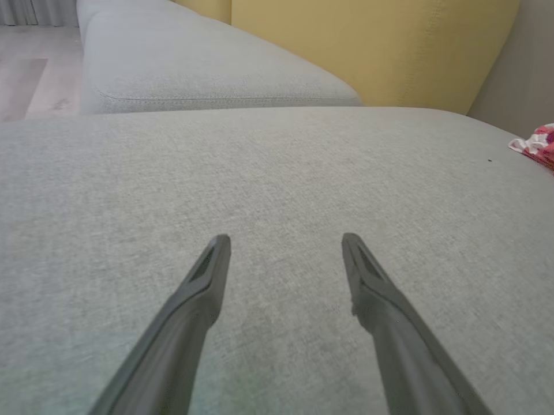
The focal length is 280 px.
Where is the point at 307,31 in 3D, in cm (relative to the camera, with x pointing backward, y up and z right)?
(-88.0, 54.2, 9.5)

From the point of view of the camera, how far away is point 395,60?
63.0 cm

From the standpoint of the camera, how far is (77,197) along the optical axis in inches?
6.03

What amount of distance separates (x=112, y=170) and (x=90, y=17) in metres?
1.512

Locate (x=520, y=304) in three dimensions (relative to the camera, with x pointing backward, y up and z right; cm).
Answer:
(-14.2, -5.2, 13.1)

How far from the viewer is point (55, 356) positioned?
0.091 m

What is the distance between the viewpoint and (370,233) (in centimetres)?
16.4

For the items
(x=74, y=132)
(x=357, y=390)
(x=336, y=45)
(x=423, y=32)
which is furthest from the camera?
(x=336, y=45)

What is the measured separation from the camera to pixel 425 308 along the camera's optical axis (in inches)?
5.10

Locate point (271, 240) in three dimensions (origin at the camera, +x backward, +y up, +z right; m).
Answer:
(-0.147, -0.017, -0.003)

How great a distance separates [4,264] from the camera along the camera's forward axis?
0.114 metres

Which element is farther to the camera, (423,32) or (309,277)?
(423,32)

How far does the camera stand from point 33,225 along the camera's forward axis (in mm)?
133

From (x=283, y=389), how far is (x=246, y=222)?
0.084m

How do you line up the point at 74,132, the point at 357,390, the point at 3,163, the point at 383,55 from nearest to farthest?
the point at 357,390
the point at 3,163
the point at 74,132
the point at 383,55

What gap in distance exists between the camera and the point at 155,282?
11.8 cm

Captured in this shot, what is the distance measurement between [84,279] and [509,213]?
28.2 centimetres

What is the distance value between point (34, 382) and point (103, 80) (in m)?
0.519

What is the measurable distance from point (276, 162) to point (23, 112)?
1.343 metres

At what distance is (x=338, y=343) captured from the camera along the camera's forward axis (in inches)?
4.31

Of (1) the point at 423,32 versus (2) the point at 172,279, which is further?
(1) the point at 423,32

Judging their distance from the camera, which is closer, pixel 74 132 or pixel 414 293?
pixel 414 293

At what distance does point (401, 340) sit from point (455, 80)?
774 millimetres
